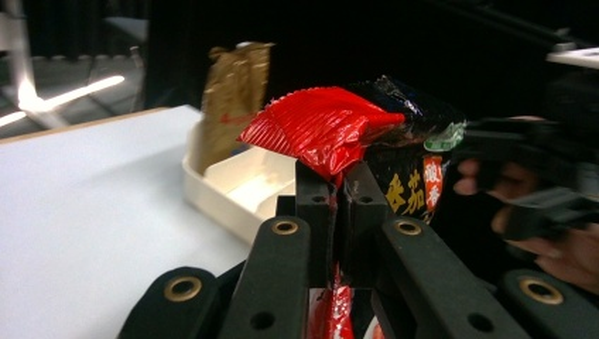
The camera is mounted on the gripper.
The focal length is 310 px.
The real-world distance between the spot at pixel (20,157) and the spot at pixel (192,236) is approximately 0.213 meters.
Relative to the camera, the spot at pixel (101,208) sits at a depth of 0.315 meters.
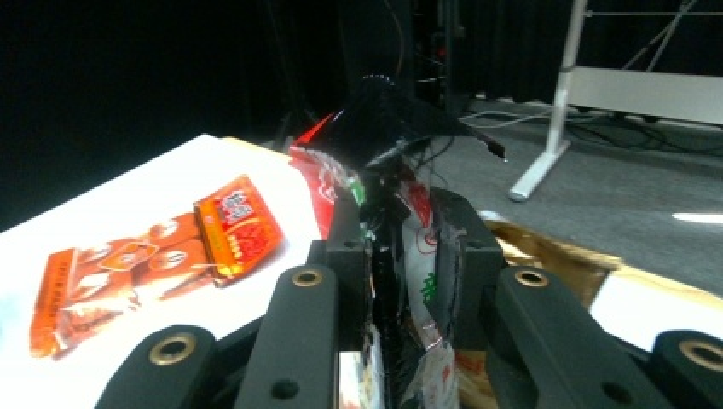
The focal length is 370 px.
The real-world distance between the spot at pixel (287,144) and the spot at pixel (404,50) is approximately 0.667 meters.
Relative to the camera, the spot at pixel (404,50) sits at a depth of 1.479 meters.
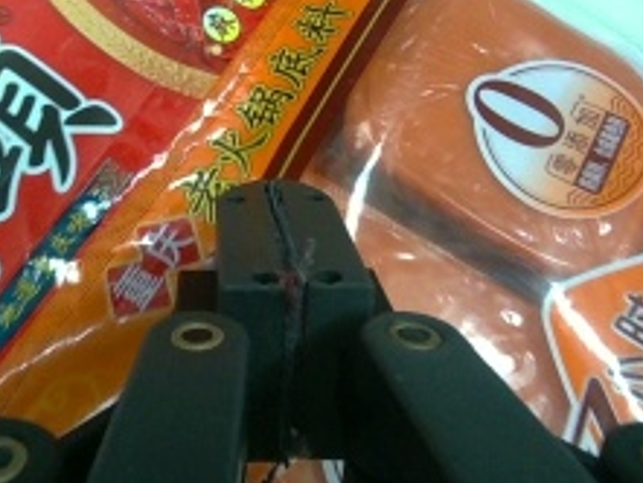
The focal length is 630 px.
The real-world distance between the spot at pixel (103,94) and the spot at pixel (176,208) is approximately 0.028 meters.
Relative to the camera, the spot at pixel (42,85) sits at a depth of 0.116 meters.
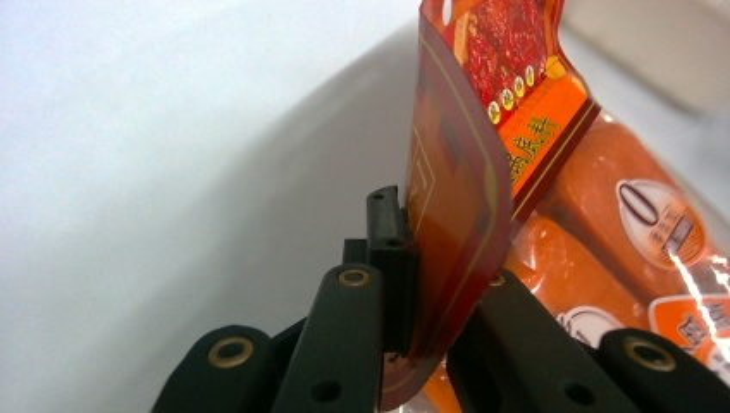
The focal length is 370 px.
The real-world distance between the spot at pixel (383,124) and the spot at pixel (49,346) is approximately 0.126 meters.
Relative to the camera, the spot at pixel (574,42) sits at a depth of 0.215 meters.
